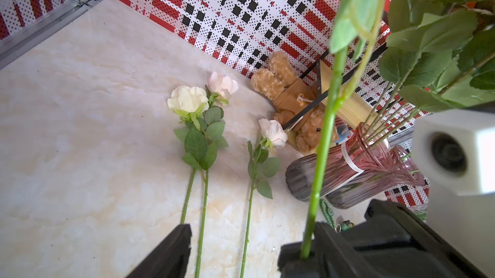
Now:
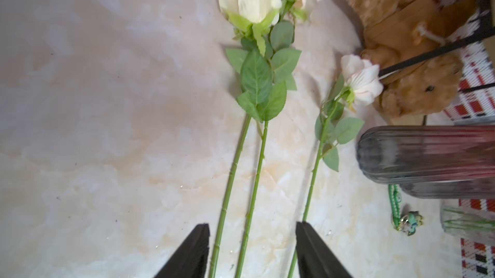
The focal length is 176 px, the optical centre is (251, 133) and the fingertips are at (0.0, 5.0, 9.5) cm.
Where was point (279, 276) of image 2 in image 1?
out of view
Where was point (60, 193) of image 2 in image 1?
[54, 241]
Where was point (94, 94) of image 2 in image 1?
[82, 171]
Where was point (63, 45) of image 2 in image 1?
[64, 145]
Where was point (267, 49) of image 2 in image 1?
[201, 125]
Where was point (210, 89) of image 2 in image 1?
[164, 155]
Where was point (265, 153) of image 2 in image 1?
[208, 193]
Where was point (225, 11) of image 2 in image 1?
[172, 108]
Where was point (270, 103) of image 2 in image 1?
[207, 157]
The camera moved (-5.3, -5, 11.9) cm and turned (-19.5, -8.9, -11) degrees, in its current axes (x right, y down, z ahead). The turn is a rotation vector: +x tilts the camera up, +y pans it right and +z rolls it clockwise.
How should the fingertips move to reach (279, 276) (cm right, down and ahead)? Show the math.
In image 1: out of view, so can't triangulate
Estimated depth ≈ 22.8 cm
Right of the camera ≈ 3.5 cm
Down from the camera ≈ 17.5 cm
Offset = (right, down, depth) − fingertips = (3.5, 17.5, 22.8) − (0.0, 5.0, 9.5) = (3.5, 12.5, 13.3) cm
Between the fingers? no
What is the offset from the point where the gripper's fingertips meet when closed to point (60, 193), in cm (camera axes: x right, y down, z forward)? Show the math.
In image 1: (54, 241)
Lens distortion: small, but non-square pixels can throw off triangulation
Estimated depth ≈ 14.1 cm
Right of the camera ≈ -15.4 cm
Down from the camera ≈ 4.5 cm
Offset = (right, down, depth) − fingertips = (-15.4, 4.5, 14.1) − (0.0, 5.0, 9.5) = (-15.4, -0.5, 4.6) cm
Between the fingers? no
